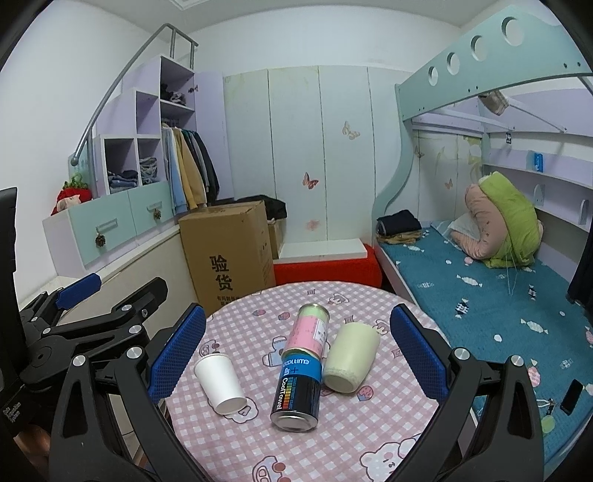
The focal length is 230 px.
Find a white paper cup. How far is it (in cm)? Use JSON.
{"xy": [215, 372], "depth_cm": 29.5}
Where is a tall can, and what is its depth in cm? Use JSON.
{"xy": [295, 407], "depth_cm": 23.2}
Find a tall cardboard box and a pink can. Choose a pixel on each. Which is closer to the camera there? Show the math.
Tall cardboard box: at (225, 241), depth ≈ 116.1 cm
Pink can: at (307, 337), depth ≈ 36.0 cm
Depths: 36.0 < 116.1
Closer to the camera: pink can
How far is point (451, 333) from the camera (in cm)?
67.4
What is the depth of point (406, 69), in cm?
134.4
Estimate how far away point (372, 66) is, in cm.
137.1
